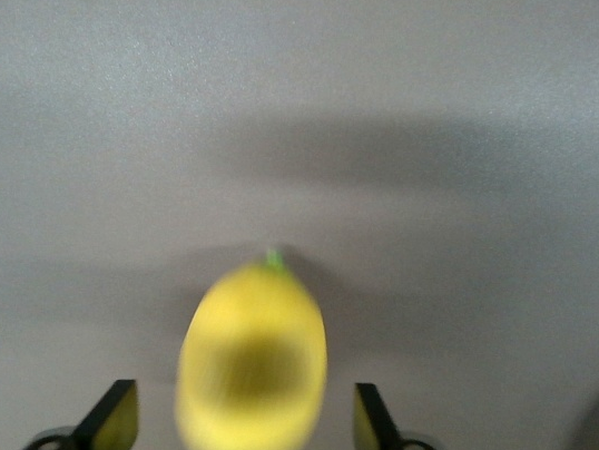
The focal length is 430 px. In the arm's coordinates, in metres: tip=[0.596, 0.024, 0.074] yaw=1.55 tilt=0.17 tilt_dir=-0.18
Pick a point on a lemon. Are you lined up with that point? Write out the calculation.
Lemon: pixel (253, 352)
Spot straight below the gripper: (248, 390)
Gap right in the picture ≈ 0.002 m
Gap up in the picture ≈ 0.012 m
Picture right, in the arm's axes = (cos(yaw), sin(yaw)) = (cos(1.55), sin(1.55)) = (0.021, 1.000)
Picture up, in the arm's axes = (-sin(yaw), cos(yaw)) = (-1.000, 0.021)
Move = gap right * picture right + gap up * picture up = 0.002 * (0.021, 1.000) + 0.012 * (-1.000, 0.021) = (-0.012, 0.002) m
New position = tip + move = (0.596, 0.024) + (-0.012, 0.002) = (0.584, 0.026) m
Length of the move = sqrt((-0.012)^2 + 0.002^2) = 0.012 m
Lined up (within 0.02 m)? 0.012 < 0.02, so yes
